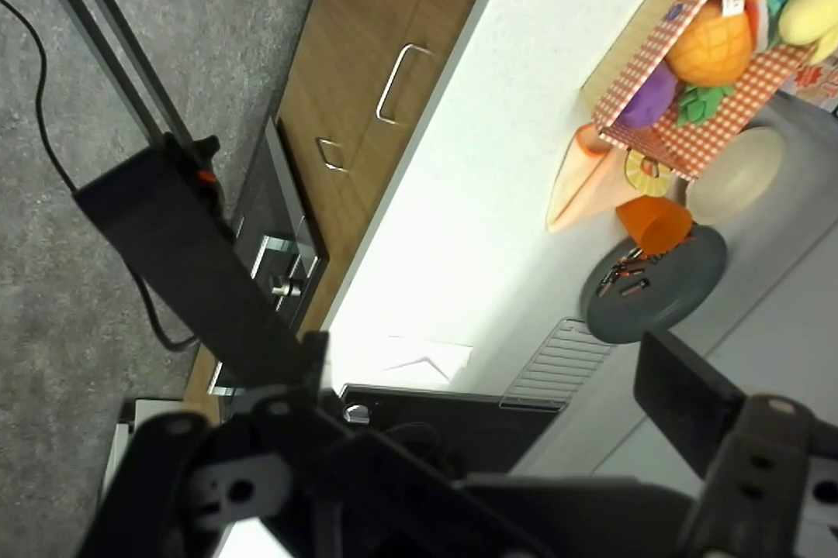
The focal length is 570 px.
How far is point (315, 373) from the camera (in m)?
0.132
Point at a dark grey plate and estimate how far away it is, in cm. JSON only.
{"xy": [697, 282], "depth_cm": 88.0}
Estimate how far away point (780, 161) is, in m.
0.787
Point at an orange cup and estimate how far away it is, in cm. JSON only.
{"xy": [655, 225], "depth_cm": 75.2}
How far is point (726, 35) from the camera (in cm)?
54.9
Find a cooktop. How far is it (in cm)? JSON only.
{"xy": [445, 421], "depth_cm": 101.4}
